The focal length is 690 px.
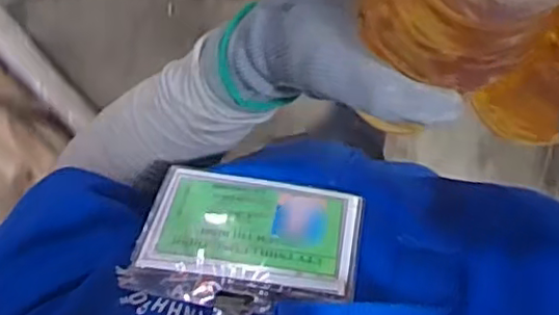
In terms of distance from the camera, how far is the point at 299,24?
0.946 feet

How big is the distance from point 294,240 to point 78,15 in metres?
1.294

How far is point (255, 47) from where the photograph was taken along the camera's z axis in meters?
0.322

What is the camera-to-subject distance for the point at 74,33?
1.502 metres

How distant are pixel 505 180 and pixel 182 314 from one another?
130.0cm

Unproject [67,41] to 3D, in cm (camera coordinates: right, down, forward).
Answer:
(-46.1, -25.3, 150.2)

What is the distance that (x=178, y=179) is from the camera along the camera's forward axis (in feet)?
1.163

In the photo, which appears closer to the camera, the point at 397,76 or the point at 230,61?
the point at 397,76

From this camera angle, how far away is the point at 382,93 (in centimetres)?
25.2

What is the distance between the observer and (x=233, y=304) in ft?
0.981

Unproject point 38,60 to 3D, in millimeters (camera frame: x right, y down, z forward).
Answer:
(-513, -206, 1474)

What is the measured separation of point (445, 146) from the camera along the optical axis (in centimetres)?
151.2

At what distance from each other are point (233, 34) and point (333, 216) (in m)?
0.101

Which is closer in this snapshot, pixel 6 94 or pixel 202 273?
pixel 202 273

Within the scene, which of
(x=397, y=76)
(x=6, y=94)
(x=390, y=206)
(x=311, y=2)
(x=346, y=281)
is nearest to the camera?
(x=397, y=76)

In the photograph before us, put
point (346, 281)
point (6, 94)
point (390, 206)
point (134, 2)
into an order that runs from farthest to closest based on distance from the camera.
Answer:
point (134, 2)
point (6, 94)
point (390, 206)
point (346, 281)

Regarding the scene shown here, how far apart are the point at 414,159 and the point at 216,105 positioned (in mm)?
1178

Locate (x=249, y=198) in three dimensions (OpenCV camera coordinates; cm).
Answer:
(-1.5, 2.0, 34.8)

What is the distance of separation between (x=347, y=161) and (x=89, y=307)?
0.551ft

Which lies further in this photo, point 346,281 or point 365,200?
point 365,200

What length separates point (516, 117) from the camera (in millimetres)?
327

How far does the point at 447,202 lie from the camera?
36.7cm

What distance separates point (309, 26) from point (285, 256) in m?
0.107
